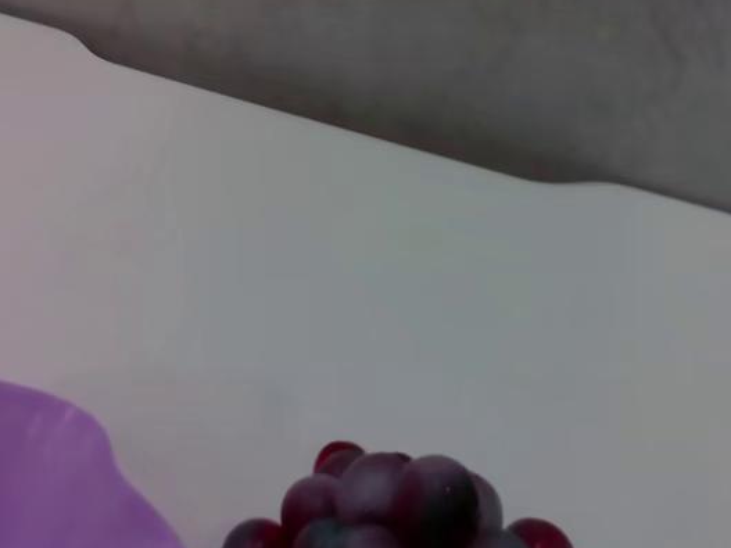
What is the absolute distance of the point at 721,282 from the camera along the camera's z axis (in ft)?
1.572

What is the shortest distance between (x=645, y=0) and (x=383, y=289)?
0.717 feet

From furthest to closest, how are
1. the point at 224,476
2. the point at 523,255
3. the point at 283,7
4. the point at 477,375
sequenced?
the point at 283,7 > the point at 523,255 > the point at 477,375 > the point at 224,476

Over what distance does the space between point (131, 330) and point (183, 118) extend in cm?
19.7

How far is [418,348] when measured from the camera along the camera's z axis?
41.2 centimetres

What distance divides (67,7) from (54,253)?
0.288m

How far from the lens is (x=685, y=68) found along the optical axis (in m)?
0.484

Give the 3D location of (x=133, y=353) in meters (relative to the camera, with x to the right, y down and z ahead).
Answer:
(-0.107, 0.036, 0.389)

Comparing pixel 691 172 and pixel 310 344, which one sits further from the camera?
pixel 691 172

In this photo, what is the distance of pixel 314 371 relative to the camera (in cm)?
39.3

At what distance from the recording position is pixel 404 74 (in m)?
0.560

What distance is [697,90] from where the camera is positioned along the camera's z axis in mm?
490

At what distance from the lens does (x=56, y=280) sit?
419mm

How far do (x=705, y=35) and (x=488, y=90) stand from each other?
0.132 metres

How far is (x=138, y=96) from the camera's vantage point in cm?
56.3

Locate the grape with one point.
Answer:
[396, 522]

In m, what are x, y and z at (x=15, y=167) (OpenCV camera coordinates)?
(-0.203, -0.062, 0.489)

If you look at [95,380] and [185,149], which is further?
[185,149]
